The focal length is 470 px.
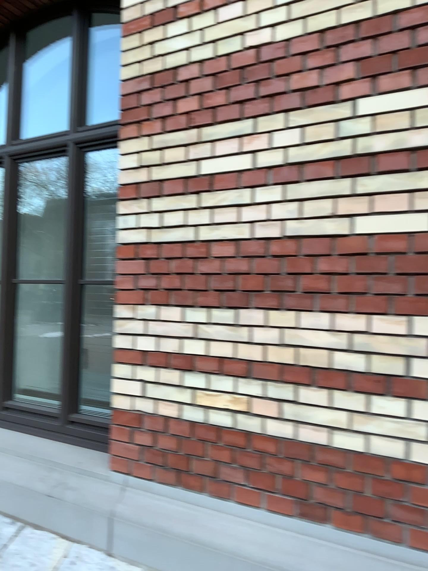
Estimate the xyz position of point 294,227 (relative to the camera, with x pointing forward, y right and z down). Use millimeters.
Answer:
(1804, 310, -198)

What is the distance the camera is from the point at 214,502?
1.92m

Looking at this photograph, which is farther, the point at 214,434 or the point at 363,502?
the point at 214,434

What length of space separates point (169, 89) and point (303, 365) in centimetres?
134

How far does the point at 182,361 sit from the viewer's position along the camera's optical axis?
203 cm

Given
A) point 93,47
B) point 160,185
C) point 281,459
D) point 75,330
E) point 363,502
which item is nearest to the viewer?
point 363,502

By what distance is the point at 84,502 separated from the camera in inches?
84.3

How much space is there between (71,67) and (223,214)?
1667mm

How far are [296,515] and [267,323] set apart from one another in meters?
0.73

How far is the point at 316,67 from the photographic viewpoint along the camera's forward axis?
180 centimetres

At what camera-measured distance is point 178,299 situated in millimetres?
2045

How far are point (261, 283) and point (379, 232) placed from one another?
1.58 feet

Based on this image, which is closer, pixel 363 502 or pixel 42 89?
pixel 363 502

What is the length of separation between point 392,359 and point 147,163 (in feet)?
4.42

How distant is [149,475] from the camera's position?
2.07 meters

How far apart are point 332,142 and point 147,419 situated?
4.57ft

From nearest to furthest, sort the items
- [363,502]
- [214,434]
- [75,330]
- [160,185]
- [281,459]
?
[363,502], [281,459], [214,434], [160,185], [75,330]

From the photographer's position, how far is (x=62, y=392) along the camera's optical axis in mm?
2656

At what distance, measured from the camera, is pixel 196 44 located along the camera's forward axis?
2.03 meters

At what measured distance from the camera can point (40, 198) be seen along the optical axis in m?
2.76

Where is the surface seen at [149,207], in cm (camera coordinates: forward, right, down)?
(214, -29, -33)

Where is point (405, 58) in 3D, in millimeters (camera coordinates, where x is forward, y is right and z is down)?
(1637, 668, -767)

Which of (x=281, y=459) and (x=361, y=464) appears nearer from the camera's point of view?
(x=361, y=464)
